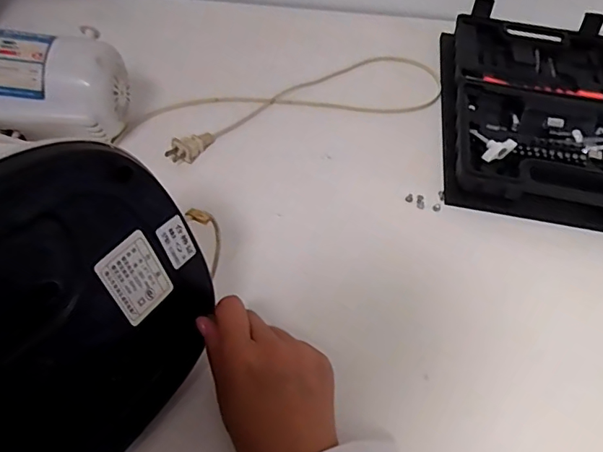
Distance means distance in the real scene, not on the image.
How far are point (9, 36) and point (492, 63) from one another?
53.4 centimetres

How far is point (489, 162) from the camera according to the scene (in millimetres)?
481

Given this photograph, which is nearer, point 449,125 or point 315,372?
point 315,372

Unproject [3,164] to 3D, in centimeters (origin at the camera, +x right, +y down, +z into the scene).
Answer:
(-13.9, -2.9, 22.3)

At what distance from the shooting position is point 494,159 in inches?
18.98

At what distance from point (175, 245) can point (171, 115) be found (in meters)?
0.272

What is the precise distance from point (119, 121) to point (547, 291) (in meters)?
0.478

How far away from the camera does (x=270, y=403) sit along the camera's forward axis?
0.280 metres

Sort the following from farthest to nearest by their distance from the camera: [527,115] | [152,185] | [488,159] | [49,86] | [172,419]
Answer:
1. [527,115]
2. [488,159]
3. [49,86]
4. [172,419]
5. [152,185]

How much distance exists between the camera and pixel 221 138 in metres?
0.510

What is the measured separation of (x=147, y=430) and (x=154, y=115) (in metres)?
0.331

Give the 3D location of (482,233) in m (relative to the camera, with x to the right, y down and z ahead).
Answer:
(0.192, 0.008, 0.512)

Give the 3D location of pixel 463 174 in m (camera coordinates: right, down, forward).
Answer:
(0.158, -0.051, 0.471)

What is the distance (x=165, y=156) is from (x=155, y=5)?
27.4 centimetres

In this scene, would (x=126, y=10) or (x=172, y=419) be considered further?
(x=126, y=10)

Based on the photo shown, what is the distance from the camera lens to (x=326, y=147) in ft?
1.707

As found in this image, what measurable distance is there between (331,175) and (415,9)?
0.361 metres

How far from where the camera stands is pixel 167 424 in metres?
0.334

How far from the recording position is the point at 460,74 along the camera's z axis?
577mm

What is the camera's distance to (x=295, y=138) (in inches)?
20.37

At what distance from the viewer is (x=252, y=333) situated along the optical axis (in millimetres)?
301

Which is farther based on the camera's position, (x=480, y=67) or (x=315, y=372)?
(x=480, y=67)

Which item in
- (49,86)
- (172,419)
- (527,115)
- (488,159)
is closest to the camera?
(172,419)
